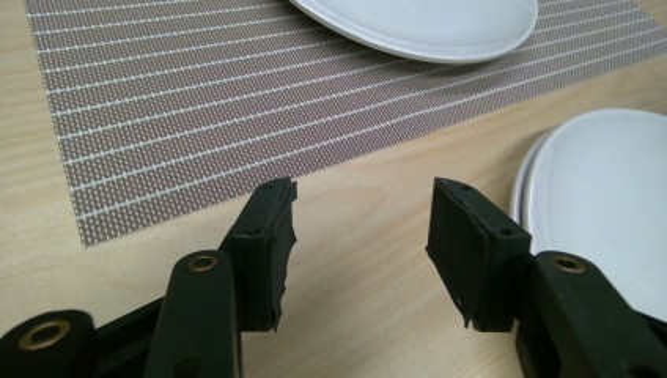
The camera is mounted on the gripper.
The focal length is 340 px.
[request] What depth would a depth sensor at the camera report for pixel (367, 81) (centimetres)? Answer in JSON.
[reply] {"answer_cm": 19.3}
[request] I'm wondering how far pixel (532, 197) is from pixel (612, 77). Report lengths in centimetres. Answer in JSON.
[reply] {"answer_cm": 18.2}
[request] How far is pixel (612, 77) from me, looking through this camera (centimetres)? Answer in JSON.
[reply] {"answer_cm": 25.0}
